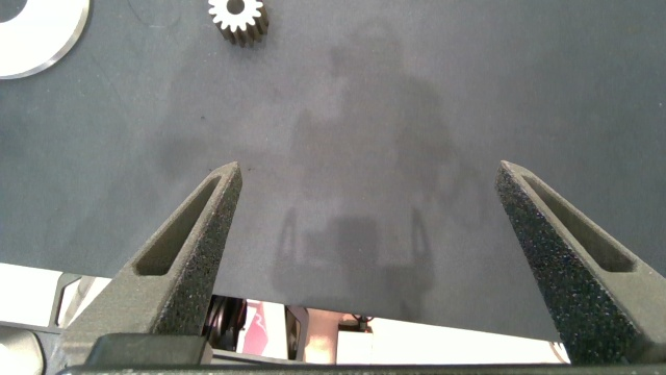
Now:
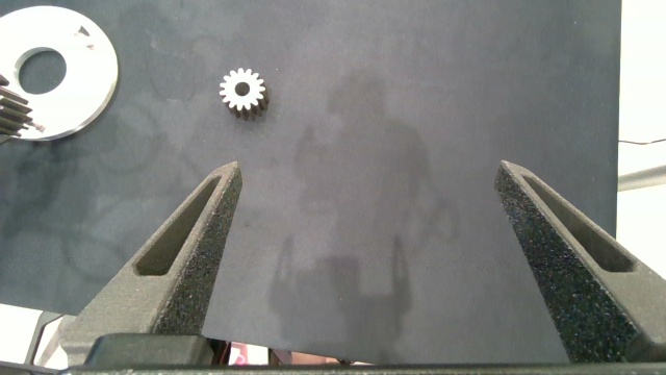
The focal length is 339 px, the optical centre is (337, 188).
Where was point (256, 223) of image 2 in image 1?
[260, 166]
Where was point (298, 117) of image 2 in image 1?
[303, 41]
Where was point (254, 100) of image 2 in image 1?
[250, 19]
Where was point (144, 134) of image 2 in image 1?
[126, 68]
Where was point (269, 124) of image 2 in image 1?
[269, 51]
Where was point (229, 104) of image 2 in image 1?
[221, 25]
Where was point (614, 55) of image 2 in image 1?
out of view
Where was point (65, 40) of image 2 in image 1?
out of view
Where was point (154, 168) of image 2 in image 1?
[141, 106]
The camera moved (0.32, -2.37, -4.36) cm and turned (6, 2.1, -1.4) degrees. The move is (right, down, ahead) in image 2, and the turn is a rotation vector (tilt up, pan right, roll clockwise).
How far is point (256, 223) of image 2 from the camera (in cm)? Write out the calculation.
In image 1: (260, 166)
Lens distortion: small
Corrected for the turn = (260, 166) rotated by (-6, -2.1, 1.4) degrees = (247, 199)
Disparity in y = 199 − 223 = -24 px
Pixels from centre = 199 − 188 = 11 px
Depth = (focal length × move down − pixels from centre × move ahead) / disparity = (339 × (-2.37) − 11 × (-4.36)) / (-24) = (-803.43 − (-47.96)) / (-24) = -755.47 / (-24) = 31.5 cm
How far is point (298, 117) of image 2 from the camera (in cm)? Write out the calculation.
In image 1: (303, 41)
Lens distortion: small
Corrected for the turn = (303, 41) rotated by (-6, -2.1, 1.4) degrees = (295, 80)
Disparity in y = 80 − 117 = -37 px
Pixels from centre = 80 − 188 = -108 px
Depth = (focal length × move down − pixels from centre × move ahead) / disparity = (339 × (-2.37) − (-108) × (-4.36)) / (-37) = (-803.43 − 470.88) / (-37) = -1274.31 / (-37) = 34.4 cm
